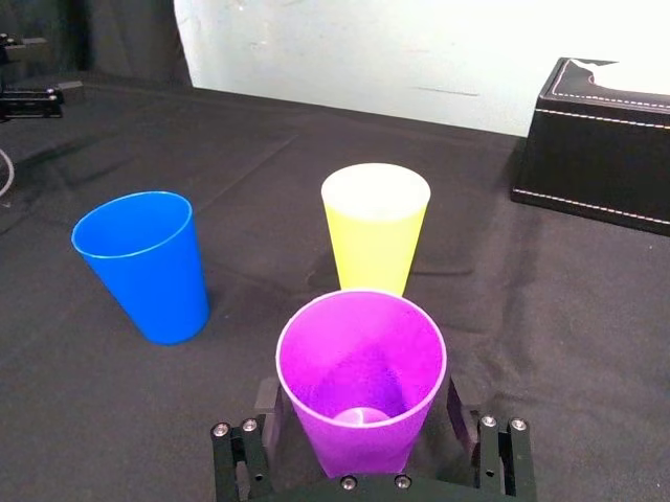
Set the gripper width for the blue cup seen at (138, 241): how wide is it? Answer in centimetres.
5.7 centimetres
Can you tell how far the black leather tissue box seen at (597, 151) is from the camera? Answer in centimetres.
31.8 centimetres
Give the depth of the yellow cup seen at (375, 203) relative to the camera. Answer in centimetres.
27.8 centimetres
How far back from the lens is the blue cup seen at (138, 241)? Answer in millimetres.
263 millimetres
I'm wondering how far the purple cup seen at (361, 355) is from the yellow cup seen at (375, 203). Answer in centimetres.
11.6 centimetres
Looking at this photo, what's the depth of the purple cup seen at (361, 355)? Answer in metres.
0.199 metres
